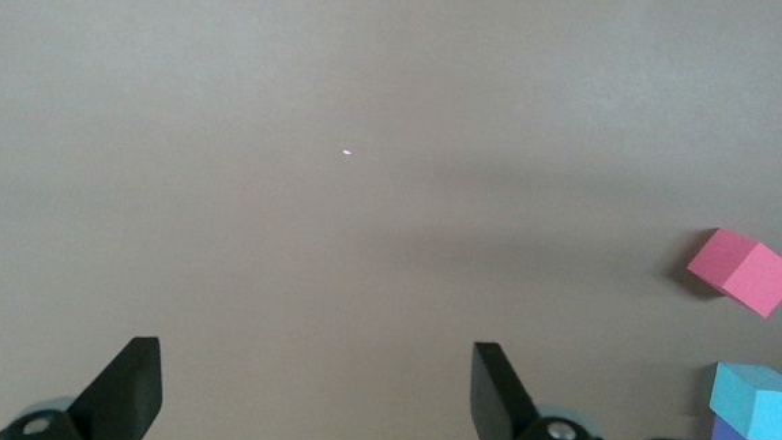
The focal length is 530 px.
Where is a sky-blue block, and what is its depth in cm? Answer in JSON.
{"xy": [747, 391], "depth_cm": 57.4}
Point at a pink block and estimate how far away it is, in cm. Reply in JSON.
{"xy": [737, 264], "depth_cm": 54.7}
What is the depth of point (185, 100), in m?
0.59
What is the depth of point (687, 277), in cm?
60.8
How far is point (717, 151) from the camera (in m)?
0.59
